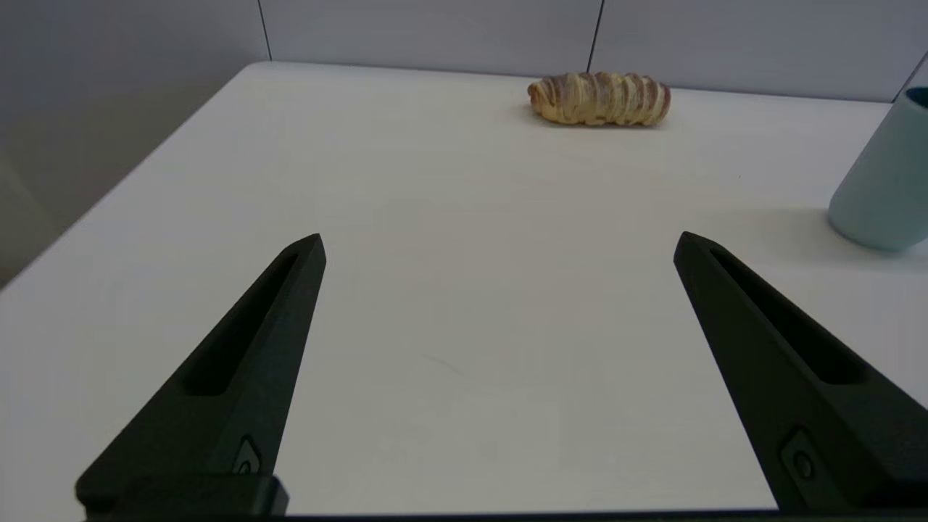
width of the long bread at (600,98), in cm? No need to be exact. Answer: 5 centimeters.
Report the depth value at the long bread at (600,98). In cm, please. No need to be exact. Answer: 48 centimeters.
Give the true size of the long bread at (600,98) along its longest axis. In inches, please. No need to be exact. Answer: 6 inches.
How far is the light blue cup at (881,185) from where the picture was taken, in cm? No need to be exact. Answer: 34 centimeters.
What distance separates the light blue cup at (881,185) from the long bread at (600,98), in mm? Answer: 245 millimeters.
